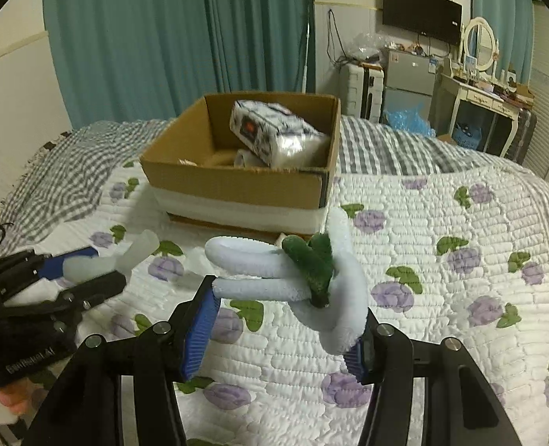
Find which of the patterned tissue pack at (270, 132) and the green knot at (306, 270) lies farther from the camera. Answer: The patterned tissue pack.
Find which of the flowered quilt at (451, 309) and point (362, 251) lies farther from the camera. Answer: Point (362, 251).
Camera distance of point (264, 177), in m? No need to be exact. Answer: 0.22 m.
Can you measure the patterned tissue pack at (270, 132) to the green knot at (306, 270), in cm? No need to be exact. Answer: 20 cm.
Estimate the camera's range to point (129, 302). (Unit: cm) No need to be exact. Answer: 24 cm.
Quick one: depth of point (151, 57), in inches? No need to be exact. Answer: 42 in.
